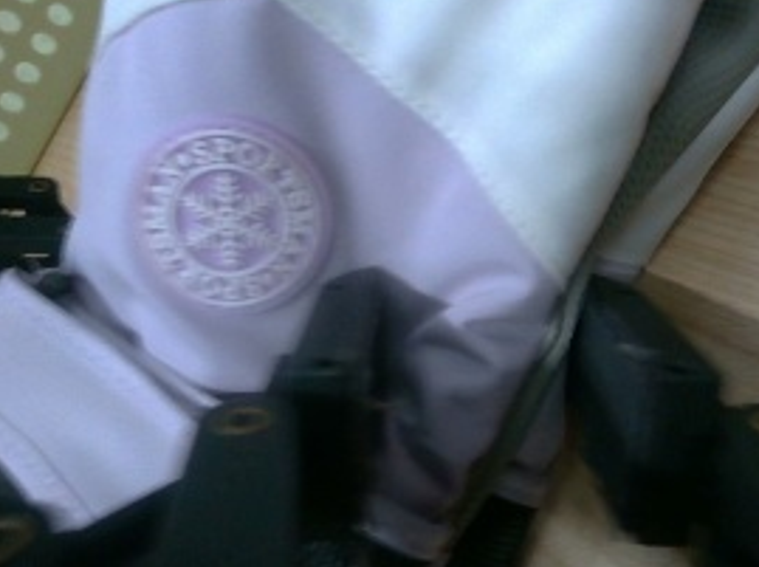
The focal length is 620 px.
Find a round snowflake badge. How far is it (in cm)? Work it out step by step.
Location: (232, 198)
Opposite edges: (139, 214), (328, 214)
Span in pixels = 328 − 139 = 189 px
True span ≈ 2.8 cm
Depth = focal length × true span / span in pixels = 620 × 2.8 / 189 = 9.2 cm
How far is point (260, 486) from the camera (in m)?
0.059
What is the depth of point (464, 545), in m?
0.092
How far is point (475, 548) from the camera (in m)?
0.091
